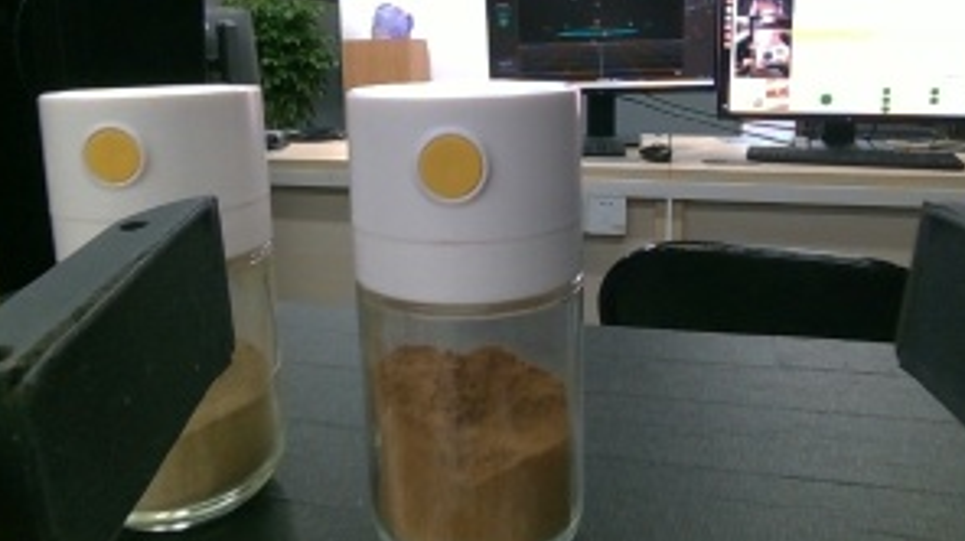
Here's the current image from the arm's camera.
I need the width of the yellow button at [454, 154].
1.4 centimeters

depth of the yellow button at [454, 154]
15.3 centimeters

